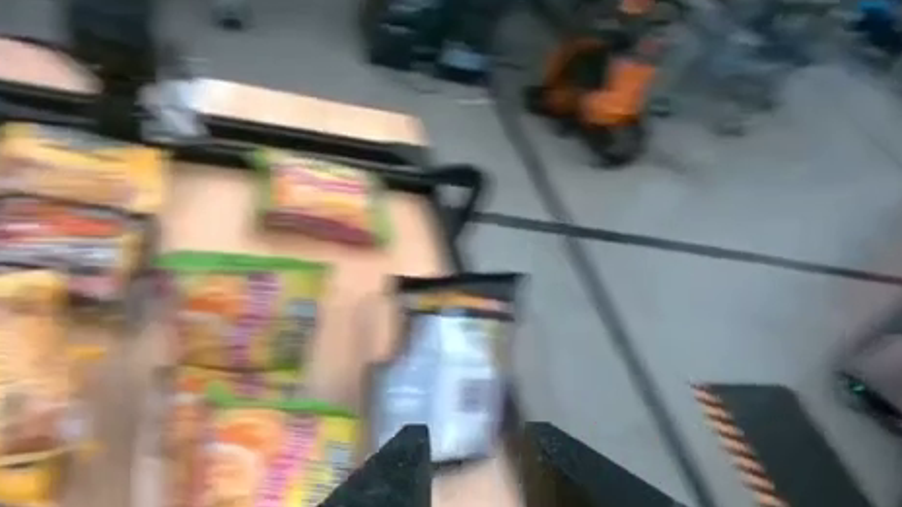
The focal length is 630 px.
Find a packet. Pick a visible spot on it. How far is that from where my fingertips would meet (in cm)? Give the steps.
Where the fingertips would meet: at (473, 446), depth ≈ 10.9 cm
Packet: at (321, 199), depth ≈ 68.5 cm
Ahead = object depth - fingertip depth = 68.5 - 10.9 = 57.6 cm
Right of the fingertips ≈ -11.0 cm
Down from the fingertips ≈ -17.1 cm
Total distance = √(ahead² + right² + down²) = √(57.6² + (-11.0)² + (-17.1)²) = 61.1 cm
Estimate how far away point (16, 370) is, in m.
0.411
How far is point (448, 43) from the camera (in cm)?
290.8
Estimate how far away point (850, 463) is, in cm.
211.3
